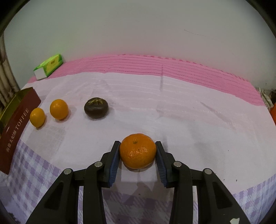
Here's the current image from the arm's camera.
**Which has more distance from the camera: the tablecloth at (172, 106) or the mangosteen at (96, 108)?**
the tablecloth

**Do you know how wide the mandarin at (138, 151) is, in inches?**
about 1.4 in

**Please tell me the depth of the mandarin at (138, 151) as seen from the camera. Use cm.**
about 9.3 cm

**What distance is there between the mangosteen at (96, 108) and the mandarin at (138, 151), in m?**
about 0.092 m

